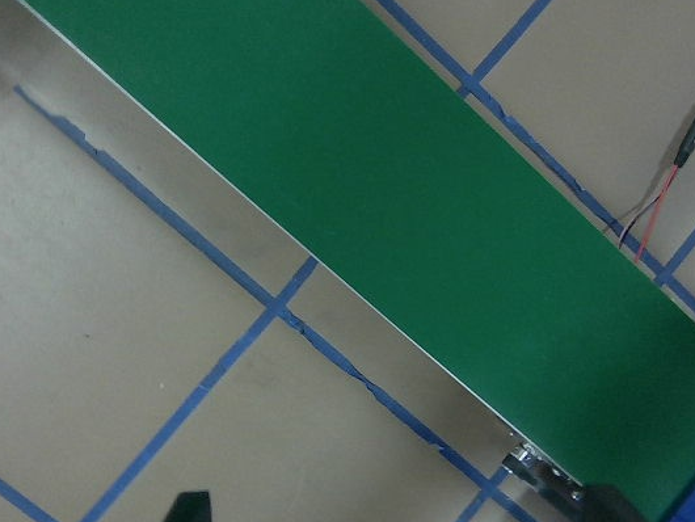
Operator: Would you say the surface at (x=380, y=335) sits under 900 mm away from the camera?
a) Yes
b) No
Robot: a) Yes
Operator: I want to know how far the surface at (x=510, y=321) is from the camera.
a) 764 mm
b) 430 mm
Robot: b) 430 mm
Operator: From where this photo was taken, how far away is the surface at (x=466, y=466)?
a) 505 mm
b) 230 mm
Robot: a) 505 mm
